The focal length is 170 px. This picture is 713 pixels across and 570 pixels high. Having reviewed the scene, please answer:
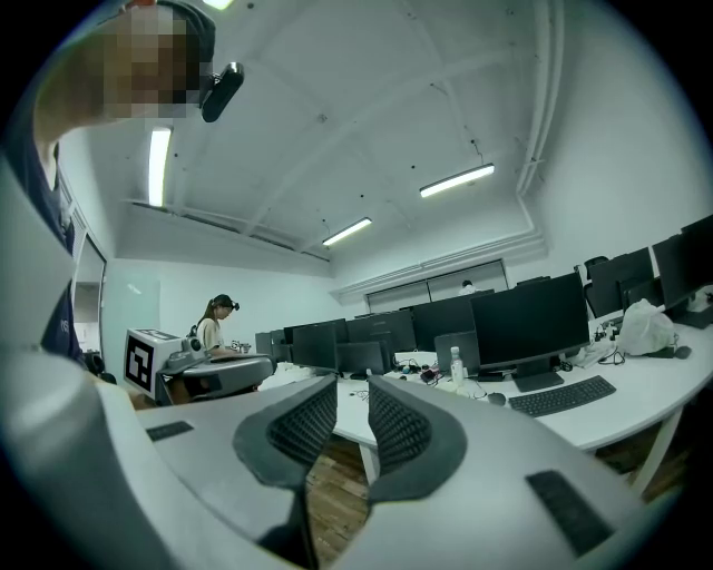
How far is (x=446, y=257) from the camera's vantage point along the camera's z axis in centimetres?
317.5

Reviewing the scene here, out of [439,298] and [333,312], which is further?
[333,312]

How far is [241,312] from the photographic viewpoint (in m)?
2.86

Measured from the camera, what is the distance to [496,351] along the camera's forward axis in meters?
0.58

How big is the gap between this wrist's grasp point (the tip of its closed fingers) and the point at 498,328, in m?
0.80

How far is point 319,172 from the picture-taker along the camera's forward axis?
2386mm

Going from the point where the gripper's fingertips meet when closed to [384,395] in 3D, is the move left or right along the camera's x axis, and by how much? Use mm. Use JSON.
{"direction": "right", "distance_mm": 23}

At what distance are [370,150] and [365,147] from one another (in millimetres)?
91

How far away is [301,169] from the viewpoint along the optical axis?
2.15 m

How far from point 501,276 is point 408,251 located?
7.333 feet

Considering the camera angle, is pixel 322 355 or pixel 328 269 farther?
pixel 328 269

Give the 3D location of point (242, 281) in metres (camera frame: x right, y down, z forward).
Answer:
(-2.347, -0.156, 3.070)

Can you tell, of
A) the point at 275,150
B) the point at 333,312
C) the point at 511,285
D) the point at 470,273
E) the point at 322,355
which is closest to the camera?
the point at 322,355

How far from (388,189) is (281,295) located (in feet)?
10.53

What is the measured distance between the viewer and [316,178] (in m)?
2.52

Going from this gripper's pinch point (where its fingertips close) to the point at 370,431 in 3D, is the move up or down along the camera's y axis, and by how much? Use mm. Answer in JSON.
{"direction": "down", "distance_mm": 504}

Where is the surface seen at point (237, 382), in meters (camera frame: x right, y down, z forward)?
(-0.134, 0.106, 0.152)

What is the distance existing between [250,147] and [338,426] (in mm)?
3077

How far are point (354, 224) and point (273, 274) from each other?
2217mm

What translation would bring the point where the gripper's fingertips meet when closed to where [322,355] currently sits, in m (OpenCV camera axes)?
(-0.235, 0.429, 1.038)

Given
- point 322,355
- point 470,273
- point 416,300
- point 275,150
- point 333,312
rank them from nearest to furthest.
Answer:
1. point 322,355
2. point 275,150
3. point 470,273
4. point 416,300
5. point 333,312

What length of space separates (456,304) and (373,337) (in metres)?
0.68

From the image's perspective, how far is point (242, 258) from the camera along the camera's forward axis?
3203 millimetres

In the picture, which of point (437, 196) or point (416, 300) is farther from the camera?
point (416, 300)

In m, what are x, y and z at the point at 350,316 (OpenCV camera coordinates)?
(-0.183, 0.870, 5.121)

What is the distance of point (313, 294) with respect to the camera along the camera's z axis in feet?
14.64

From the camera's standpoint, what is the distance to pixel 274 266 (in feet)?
12.47
